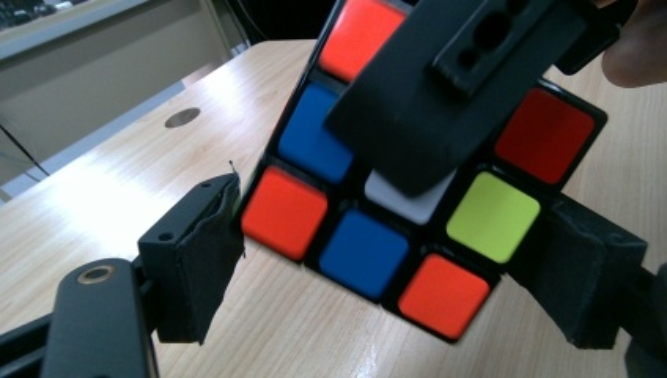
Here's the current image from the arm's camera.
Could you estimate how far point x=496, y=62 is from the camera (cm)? Its depth is about 6.4 centimetres.
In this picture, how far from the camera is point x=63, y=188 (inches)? Estimated at 14.8 inches.
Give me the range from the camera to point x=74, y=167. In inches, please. Close to 16.1 inches.
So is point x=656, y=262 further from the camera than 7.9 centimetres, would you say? Yes
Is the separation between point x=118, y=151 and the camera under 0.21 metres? No
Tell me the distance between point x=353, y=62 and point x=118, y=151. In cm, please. Around 42.7 centimetres, point to point.
